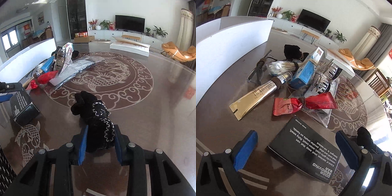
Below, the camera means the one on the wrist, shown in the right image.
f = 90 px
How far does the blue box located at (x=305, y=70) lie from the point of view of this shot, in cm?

18.6 cm

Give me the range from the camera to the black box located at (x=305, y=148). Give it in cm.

11.5 cm

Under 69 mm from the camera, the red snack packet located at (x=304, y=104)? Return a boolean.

False

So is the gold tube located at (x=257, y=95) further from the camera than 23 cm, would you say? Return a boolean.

False

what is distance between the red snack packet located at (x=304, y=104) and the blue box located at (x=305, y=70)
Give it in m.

0.072 m

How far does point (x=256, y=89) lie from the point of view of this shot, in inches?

6.2 in

